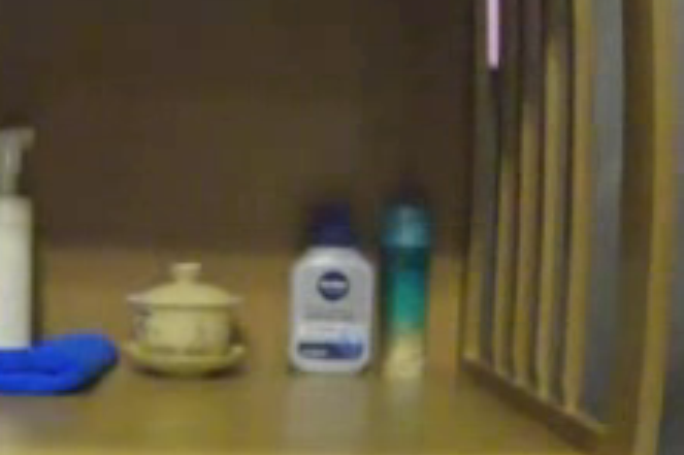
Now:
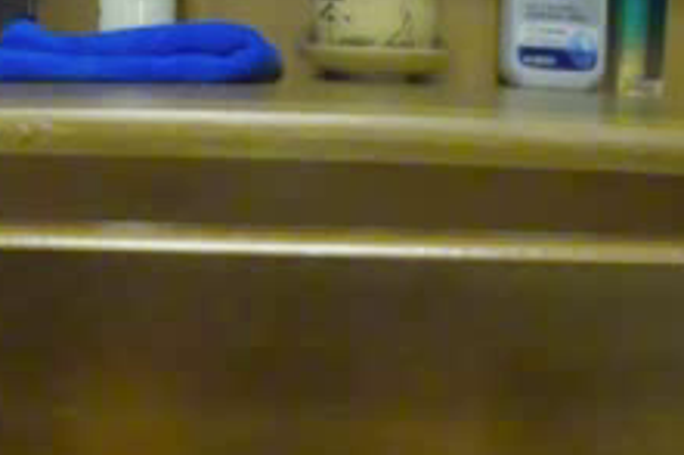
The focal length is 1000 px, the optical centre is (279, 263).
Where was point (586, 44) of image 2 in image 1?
[353, 338]
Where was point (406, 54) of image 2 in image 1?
[204, 359]
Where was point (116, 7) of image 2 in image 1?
out of view
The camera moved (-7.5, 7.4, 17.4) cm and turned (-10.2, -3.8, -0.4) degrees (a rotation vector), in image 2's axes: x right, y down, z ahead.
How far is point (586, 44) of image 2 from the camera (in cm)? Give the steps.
Same point in image 1: (353, 338)
Lens distortion: too large to triangulate
Estimated depth ≈ 54.3 cm
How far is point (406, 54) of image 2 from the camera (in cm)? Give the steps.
Same point in image 1: (204, 359)
Lens distortion: too large to triangulate
Estimated depth ≈ 51.2 cm
